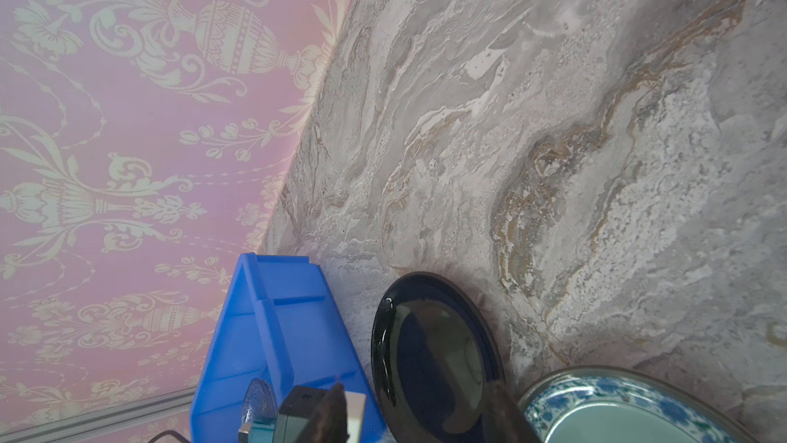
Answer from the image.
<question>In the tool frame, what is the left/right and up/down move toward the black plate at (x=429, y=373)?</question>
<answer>14 mm right; 156 mm down</answer>
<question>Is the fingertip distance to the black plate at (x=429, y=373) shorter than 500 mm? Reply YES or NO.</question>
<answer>YES</answer>
